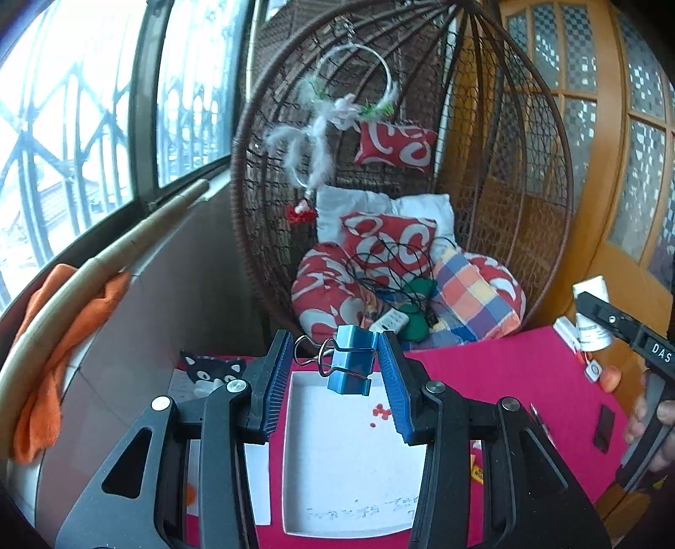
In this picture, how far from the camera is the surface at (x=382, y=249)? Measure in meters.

It's about 0.917 m away.

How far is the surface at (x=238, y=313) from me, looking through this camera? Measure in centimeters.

I'd estimate 99.1 cm.

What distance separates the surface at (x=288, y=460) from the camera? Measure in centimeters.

The camera is 34.7 cm from the surface at (x=288, y=460).

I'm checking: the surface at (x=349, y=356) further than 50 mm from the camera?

yes

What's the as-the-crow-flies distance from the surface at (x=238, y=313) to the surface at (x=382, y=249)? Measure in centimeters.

Somewhere around 61.7 cm.

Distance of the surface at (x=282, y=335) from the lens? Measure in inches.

Approximately 4.2 in.

